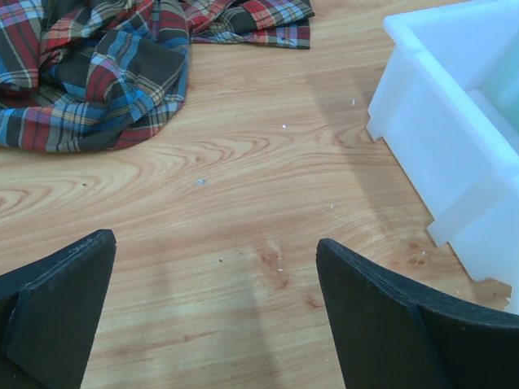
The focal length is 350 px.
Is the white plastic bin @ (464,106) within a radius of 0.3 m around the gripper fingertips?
yes
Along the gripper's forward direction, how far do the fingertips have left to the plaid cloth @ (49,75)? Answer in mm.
190 mm
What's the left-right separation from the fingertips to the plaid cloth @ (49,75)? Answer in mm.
148 mm to the left
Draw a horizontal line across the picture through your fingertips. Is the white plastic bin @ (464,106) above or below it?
above
